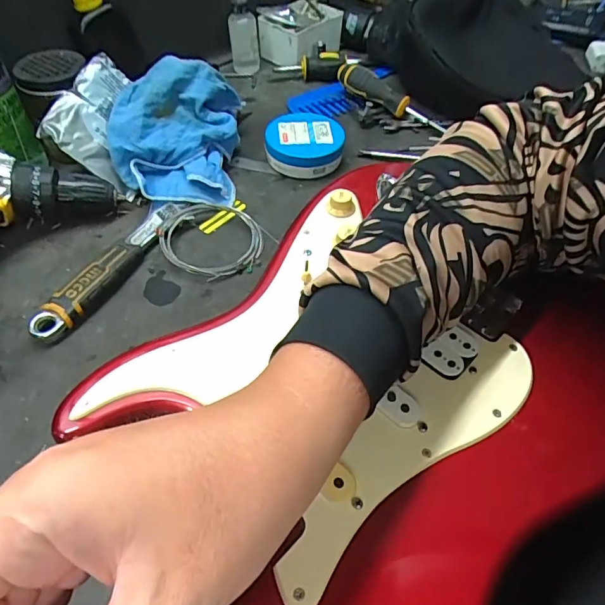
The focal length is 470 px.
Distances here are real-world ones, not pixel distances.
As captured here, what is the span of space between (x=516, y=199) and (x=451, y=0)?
0.40 m

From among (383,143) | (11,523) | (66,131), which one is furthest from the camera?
(383,143)

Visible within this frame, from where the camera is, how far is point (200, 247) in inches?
17.04

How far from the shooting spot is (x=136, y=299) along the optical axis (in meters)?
0.40

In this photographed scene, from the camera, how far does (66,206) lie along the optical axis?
43.2 cm

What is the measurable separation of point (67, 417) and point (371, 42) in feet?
1.95

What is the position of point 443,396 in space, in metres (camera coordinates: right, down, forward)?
(0.087, 0.058, 0.292)

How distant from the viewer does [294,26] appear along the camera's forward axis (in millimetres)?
652

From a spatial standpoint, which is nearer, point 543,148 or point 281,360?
point 281,360

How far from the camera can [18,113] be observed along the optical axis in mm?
449

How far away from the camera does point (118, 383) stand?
0.30 metres

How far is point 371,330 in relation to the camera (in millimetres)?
233

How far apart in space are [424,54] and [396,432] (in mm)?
471

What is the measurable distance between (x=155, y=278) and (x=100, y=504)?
0.933 ft

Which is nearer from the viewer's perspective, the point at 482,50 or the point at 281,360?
the point at 281,360

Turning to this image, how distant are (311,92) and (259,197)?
20.5 centimetres

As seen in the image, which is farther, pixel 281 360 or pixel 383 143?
pixel 383 143

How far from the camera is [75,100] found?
460 mm

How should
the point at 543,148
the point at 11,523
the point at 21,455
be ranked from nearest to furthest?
the point at 11,523 < the point at 543,148 < the point at 21,455

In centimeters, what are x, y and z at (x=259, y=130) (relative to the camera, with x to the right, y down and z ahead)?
(-5.2, -20.8, 57.3)

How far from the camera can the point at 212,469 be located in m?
0.16

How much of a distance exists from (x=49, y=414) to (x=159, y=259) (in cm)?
15.6

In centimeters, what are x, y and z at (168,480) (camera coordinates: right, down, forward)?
(-4.5, 5.9, 15.8)
